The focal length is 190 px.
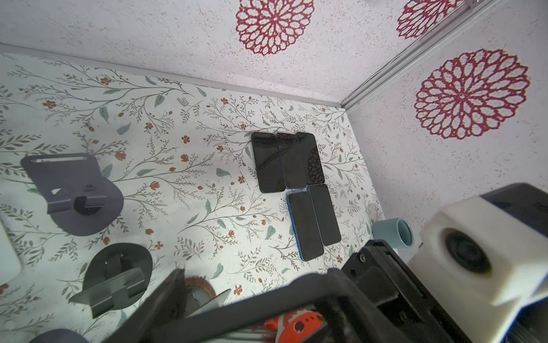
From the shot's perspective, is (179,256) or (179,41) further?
(179,41)

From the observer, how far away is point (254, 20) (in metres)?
0.404

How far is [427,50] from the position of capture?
21.36 inches

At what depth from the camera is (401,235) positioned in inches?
21.26

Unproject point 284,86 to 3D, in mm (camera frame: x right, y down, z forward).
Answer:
(73, -244, 596)

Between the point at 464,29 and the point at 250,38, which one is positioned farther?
the point at 464,29

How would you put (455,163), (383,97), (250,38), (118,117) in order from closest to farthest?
(118,117) < (250,38) < (455,163) < (383,97)

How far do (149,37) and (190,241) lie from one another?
37.8cm

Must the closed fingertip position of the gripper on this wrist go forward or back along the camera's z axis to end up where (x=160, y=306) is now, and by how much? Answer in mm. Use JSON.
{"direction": "back", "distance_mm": 29}

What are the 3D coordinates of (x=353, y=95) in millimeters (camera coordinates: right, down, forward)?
(354, -266, 730)

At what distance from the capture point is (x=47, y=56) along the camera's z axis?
1.100 feet

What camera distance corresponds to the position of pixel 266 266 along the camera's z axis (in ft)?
1.246

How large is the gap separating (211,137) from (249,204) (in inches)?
6.25

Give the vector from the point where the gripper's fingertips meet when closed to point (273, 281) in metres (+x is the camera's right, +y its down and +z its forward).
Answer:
(0.024, 0.156, 0.282)

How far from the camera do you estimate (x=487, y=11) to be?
454 millimetres

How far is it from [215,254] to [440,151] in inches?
26.23

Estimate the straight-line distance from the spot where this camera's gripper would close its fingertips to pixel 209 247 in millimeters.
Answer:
279

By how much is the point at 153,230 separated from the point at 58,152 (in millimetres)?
182

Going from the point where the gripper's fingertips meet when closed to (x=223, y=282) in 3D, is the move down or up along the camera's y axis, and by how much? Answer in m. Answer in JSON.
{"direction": "down", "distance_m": 0.135}

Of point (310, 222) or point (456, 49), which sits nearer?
point (310, 222)

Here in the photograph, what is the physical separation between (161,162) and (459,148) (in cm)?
74.2

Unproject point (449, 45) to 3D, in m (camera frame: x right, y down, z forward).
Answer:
(0.506, -0.311, 0.510)

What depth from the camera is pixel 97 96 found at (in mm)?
345

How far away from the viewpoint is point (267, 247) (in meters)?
0.393

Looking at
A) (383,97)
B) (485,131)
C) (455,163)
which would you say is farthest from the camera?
(383,97)

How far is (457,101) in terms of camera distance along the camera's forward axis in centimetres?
51.2

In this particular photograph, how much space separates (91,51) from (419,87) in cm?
83.2
